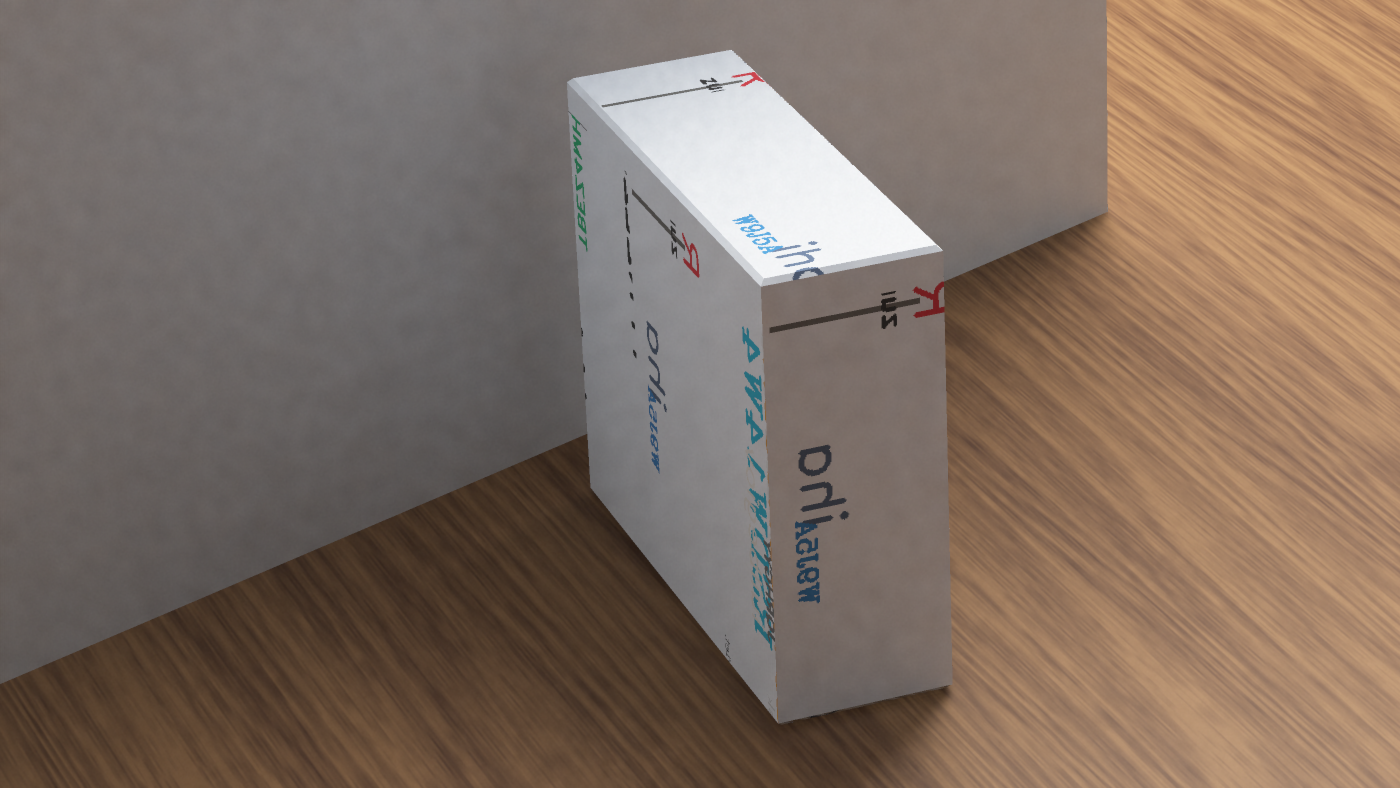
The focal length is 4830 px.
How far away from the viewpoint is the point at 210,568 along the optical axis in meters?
0.75

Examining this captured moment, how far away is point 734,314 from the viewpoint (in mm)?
690

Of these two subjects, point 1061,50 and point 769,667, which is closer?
point 769,667

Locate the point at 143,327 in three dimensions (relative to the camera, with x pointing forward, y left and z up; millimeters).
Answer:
(727, 84, 10)

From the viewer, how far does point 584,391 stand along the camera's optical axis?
79.4 cm

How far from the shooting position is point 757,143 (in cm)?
72.0

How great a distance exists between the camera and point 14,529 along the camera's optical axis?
72.2cm

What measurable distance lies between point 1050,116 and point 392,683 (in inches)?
7.47

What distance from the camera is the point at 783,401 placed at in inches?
26.99

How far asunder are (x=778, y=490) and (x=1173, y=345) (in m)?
0.15

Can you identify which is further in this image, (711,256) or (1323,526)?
(1323,526)

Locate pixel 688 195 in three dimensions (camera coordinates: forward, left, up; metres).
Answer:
(0.704, 0.002, 0.029)

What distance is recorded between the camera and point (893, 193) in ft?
2.72

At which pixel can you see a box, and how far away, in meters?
(764, 382), 0.683 meters

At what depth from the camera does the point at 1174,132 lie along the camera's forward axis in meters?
0.90

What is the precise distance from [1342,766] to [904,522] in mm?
72

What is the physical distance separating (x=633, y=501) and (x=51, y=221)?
0.348 ft

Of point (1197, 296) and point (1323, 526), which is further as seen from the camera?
point (1197, 296)
